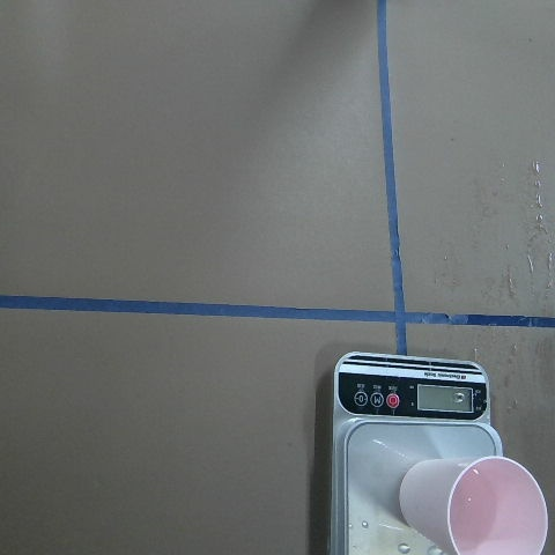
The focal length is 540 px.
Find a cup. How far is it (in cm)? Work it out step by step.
Location: (473, 505)
Endpoints: (401, 505), (545, 505)
Size in the image = 545 − 401 = 144 px
True size ≈ 9.9 cm
Depth = focal length × true size ÷ size in the image = 540 × 9.9 ÷ 144 = 37.1 cm
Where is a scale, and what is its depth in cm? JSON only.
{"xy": [406, 411], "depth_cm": 45.9}
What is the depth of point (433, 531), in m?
0.373
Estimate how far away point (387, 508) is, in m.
0.425
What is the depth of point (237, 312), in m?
0.459
